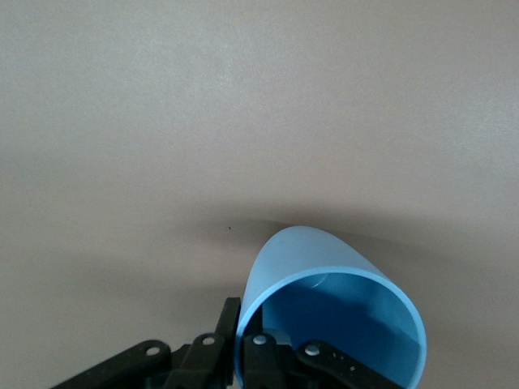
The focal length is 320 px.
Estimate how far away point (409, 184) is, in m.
0.227
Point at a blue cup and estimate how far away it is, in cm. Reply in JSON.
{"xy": [318, 289], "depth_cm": 22.7}
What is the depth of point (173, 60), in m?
0.215
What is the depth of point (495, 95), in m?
0.216
